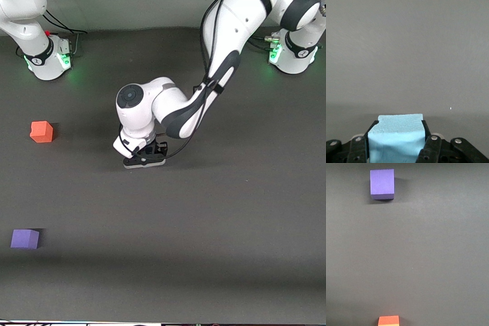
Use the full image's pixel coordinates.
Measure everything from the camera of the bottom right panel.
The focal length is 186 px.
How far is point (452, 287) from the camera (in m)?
0.56
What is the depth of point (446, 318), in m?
0.58
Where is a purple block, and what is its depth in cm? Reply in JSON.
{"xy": [382, 183], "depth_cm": 47.5}
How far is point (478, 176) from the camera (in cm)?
51.1
